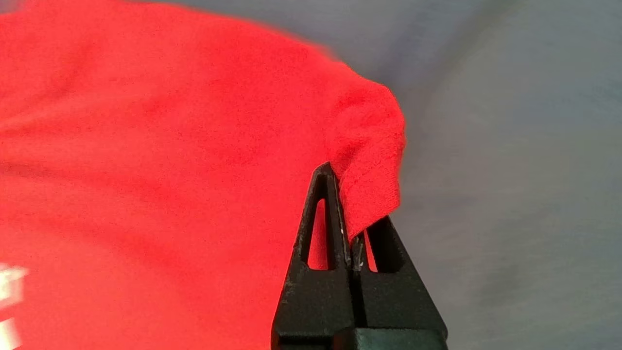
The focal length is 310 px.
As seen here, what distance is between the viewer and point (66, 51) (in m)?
0.174

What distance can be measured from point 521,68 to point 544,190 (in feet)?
0.218

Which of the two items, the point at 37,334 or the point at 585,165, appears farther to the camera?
the point at 37,334

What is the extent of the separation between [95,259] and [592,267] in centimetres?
27.8

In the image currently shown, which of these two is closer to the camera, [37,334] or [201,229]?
[201,229]

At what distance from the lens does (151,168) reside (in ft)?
0.554

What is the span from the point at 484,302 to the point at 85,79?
0.843 feet

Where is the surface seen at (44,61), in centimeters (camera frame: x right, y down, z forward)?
(-15.6, -6.7, 18.2)

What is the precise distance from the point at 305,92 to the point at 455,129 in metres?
0.084

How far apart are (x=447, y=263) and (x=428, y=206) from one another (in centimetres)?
3.5

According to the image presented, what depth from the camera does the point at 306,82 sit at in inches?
5.99

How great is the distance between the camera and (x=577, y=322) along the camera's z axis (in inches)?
6.73

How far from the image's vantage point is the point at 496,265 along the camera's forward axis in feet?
0.574

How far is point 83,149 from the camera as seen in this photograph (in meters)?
0.175

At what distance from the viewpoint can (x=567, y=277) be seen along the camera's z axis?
6.70 inches

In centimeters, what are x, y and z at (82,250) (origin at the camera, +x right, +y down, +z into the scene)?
(-13.3, 4.3, 18.1)

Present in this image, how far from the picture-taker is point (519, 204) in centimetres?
17.0

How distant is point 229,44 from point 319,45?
0.051 meters

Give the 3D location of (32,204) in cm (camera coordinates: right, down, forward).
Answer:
(-16.7, 1.7, 18.6)

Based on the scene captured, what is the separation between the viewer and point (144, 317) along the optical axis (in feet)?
0.588

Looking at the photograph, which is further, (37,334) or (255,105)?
(37,334)
